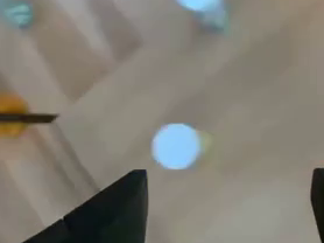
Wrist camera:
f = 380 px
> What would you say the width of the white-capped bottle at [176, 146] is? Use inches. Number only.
1.1
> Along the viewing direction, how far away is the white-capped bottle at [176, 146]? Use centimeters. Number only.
21.4
